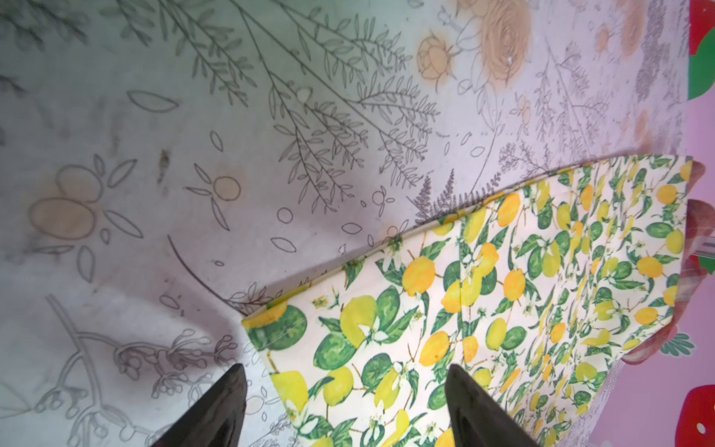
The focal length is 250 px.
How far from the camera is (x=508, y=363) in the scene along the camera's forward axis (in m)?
0.221

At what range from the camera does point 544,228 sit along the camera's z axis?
0.657 feet

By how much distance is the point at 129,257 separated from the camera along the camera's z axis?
0.078 meters

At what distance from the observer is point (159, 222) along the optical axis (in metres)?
0.079

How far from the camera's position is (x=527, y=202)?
0.584 feet

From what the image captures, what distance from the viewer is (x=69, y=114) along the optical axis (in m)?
0.065

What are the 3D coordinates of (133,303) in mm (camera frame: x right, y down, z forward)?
(-69, 21, 81)

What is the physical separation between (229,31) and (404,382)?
0.178 metres

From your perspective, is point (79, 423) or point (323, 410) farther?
point (323, 410)

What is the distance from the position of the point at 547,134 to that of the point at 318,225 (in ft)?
0.597

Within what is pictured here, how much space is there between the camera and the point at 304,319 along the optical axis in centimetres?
10.9

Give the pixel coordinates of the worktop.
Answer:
(194, 155)

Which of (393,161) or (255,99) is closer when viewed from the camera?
(255,99)

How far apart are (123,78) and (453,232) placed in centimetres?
15.0

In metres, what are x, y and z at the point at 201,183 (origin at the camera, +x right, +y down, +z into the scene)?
(-0.048, -0.016, 0.083)

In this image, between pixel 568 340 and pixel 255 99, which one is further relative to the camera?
pixel 568 340

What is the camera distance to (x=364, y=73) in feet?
0.332

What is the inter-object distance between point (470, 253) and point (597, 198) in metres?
0.186
